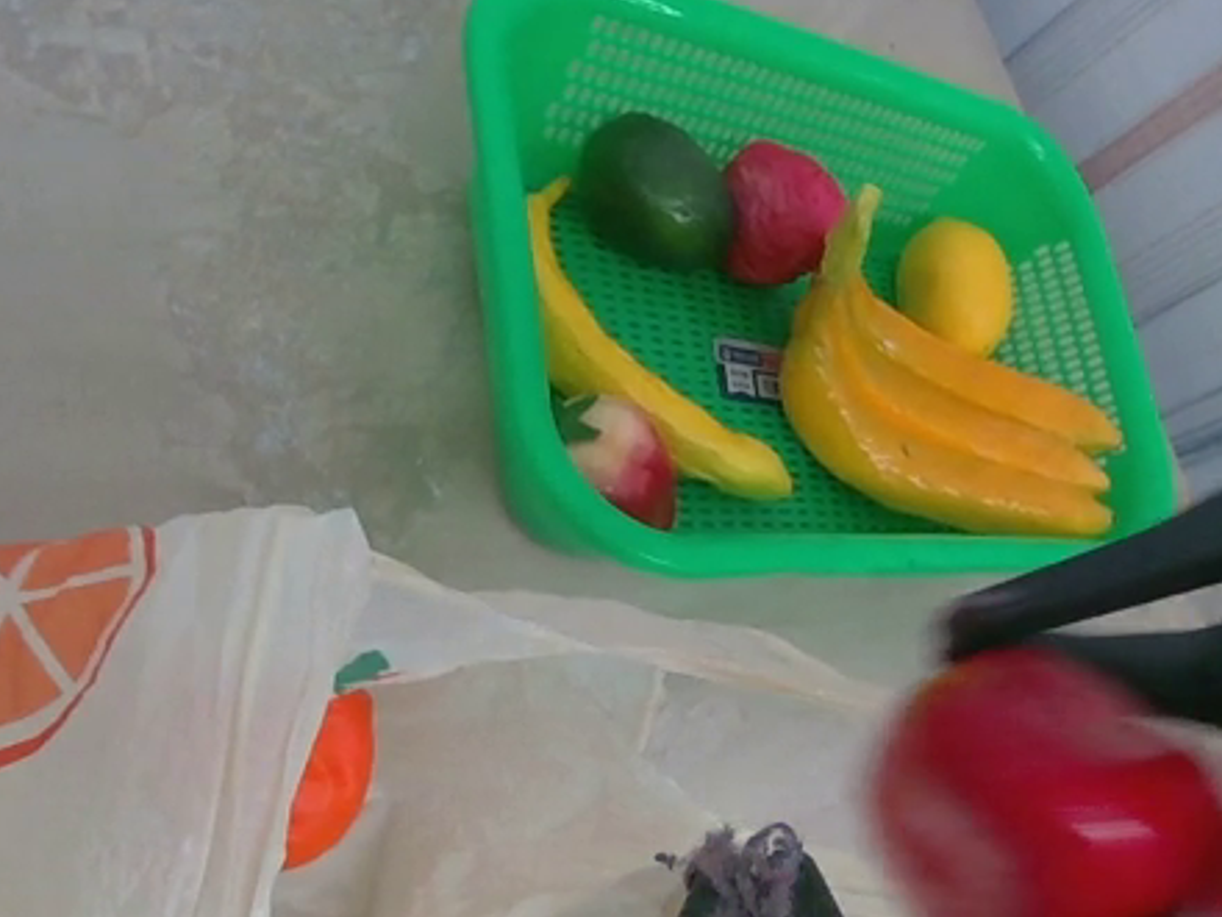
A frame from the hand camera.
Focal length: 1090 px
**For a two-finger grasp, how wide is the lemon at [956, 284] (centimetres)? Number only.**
6.8

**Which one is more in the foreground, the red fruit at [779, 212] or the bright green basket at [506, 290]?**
bright green basket

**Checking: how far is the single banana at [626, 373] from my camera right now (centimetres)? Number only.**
45.8

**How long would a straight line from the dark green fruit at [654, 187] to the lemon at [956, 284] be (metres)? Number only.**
0.192

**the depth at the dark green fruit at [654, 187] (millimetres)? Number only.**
484

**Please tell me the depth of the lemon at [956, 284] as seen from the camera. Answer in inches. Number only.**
23.3

